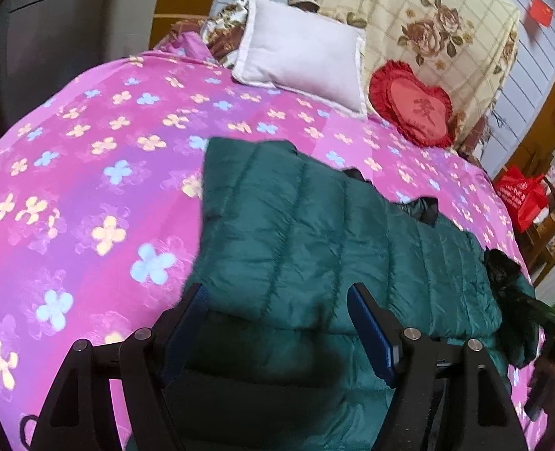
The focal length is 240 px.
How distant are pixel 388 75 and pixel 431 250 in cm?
84.3

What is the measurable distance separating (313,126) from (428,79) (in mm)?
769

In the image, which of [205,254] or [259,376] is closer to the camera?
[259,376]

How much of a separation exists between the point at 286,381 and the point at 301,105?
21.51 inches

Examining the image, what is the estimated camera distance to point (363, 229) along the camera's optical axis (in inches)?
7.84

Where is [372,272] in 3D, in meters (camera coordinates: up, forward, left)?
(-0.038, 0.176, -0.076)

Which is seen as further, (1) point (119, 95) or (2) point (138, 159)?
(1) point (119, 95)

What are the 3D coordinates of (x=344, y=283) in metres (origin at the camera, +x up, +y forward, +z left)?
(-0.042, 0.166, -0.049)

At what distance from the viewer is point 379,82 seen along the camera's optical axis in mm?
739

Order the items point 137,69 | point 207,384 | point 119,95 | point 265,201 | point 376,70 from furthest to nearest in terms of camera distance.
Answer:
point 376,70 → point 137,69 → point 119,95 → point 265,201 → point 207,384

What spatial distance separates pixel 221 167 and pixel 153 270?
0.106 meters

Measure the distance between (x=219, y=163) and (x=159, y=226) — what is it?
0.270 ft

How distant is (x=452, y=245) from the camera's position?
0.251 m

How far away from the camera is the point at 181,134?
0.305 metres

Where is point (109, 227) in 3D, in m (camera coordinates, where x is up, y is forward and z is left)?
(-0.002, 0.184, 0.160)

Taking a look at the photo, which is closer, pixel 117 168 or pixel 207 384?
pixel 207 384

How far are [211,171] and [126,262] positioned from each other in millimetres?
110

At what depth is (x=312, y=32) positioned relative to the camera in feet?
1.725

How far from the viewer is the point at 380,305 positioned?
0.532 ft

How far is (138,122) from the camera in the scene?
0.297m

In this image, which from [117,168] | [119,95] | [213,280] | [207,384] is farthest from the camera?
[119,95]

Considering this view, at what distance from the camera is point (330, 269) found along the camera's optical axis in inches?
6.70

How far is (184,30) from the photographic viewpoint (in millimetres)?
541
